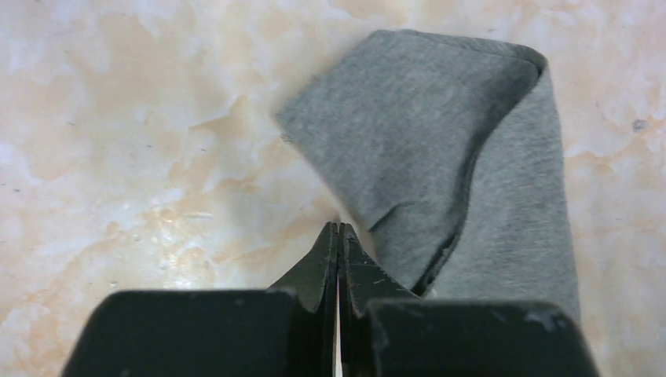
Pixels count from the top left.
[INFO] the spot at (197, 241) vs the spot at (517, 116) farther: The spot at (197, 241)
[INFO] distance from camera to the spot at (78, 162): 14.6 centimeters
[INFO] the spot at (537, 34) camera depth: 15.2 centimeters
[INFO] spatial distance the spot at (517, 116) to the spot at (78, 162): 18.5 centimeters
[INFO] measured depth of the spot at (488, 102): 14.6 centimeters
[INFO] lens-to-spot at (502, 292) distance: 15.1 centimeters
